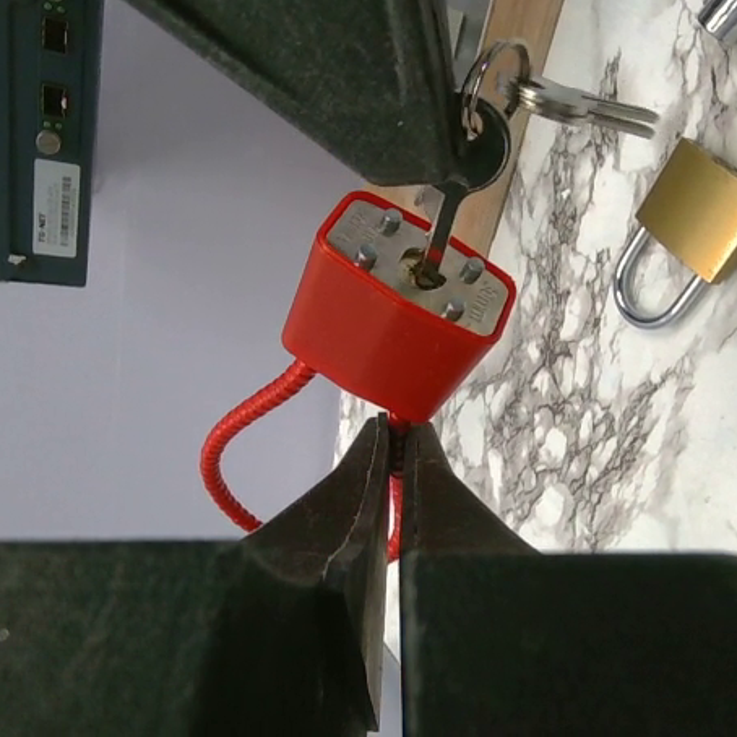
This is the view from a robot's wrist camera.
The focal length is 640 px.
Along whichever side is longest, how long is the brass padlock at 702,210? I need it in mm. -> Probably 101 millimetres.
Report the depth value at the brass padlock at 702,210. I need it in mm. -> About 329 millimetres.
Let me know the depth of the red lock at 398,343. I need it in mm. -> Its depth is about 108 millimetres.
